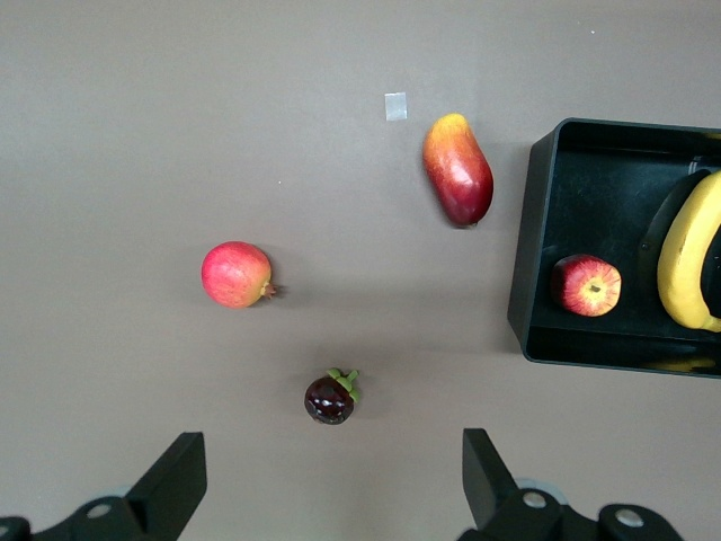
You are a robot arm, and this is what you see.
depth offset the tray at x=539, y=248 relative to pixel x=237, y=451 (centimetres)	-17.1
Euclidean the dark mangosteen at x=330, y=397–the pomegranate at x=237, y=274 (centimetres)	18.1
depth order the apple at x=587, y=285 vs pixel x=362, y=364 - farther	pixel x=362, y=364
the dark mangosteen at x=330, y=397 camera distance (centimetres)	51.9
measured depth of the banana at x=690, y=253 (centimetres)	47.4
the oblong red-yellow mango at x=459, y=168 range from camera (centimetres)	45.7
